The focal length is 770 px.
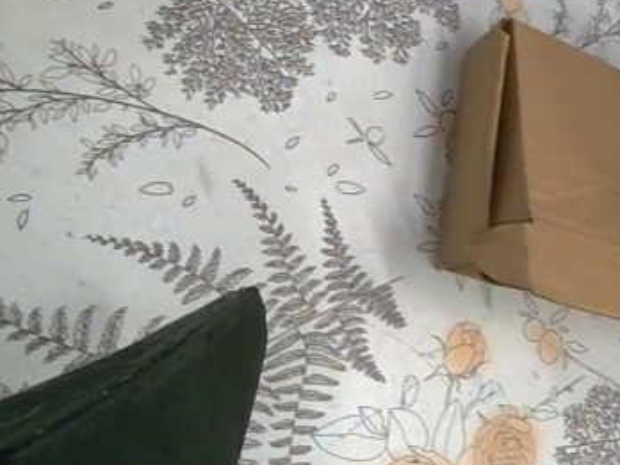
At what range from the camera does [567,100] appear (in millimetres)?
250

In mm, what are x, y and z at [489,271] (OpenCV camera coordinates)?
(56, 12, 233)

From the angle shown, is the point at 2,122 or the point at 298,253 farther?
the point at 298,253

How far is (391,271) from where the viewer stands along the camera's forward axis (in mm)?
256

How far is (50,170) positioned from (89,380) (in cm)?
12.9

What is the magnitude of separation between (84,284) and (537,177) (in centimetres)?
13.1

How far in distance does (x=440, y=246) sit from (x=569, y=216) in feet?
0.16

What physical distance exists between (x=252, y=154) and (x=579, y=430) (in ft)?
0.52

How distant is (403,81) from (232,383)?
16.0 cm

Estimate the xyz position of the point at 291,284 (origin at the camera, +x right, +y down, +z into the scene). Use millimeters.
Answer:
(-4, 16, 243)

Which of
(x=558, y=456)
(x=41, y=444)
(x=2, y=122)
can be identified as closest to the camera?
(x=41, y=444)

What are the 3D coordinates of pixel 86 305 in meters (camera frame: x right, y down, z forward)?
(-0.057, 0.019, 0.221)

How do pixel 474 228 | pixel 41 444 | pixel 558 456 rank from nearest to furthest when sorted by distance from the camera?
pixel 41 444 → pixel 474 228 → pixel 558 456

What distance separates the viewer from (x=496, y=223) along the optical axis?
0.23 m

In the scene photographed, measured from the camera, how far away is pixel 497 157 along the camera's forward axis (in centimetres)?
24.2

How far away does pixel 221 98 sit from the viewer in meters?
0.24

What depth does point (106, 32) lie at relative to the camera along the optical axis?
0.23 meters

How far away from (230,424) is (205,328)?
20 millimetres

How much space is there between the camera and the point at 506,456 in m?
0.26

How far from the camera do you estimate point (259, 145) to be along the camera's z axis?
24.4 centimetres

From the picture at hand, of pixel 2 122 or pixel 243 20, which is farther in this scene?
pixel 243 20

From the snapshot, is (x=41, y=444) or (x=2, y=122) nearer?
(x=41, y=444)

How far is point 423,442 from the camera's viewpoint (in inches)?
9.96
